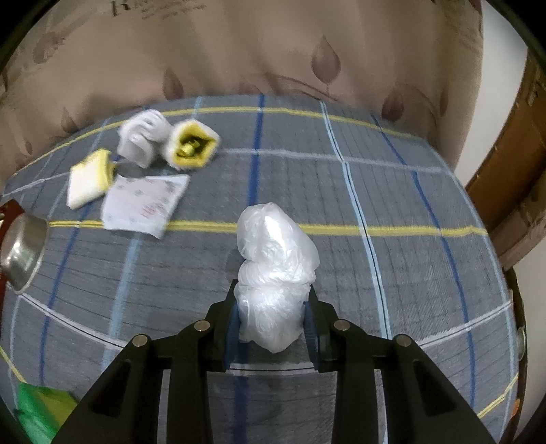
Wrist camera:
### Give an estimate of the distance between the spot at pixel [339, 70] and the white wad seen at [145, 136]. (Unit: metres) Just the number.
0.324

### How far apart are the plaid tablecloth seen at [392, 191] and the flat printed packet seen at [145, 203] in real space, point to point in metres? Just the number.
0.260

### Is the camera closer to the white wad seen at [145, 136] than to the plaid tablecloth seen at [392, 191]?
yep

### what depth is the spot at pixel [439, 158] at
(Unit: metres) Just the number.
0.267

